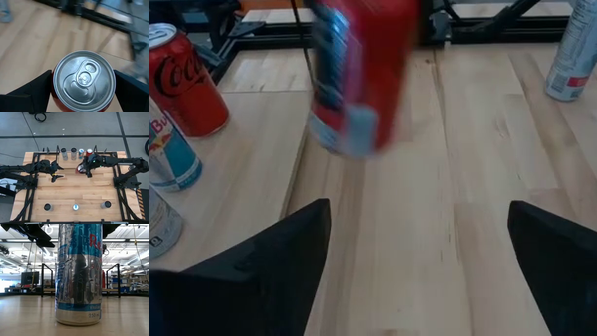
<question>gripper pushed 7cm where it points... still short of the red can near (363, 63)? (Y/N)</question>
<answer>Y</answer>
<question>How much up-down offset separates the red can near (363, 63) from the TCP's approach line in the tool frame? Answer in cm.</question>
<answer>up 4.7cm</answer>
